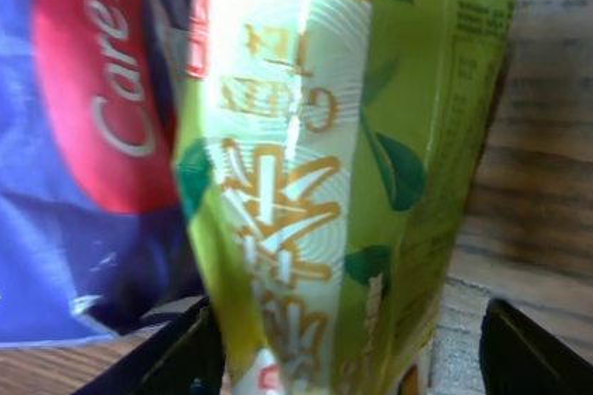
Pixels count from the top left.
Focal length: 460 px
1. How far from the tips of my gripper is the purple pack at (51, 262)? Report lengths in inches.
Approx. 2.2 inches.
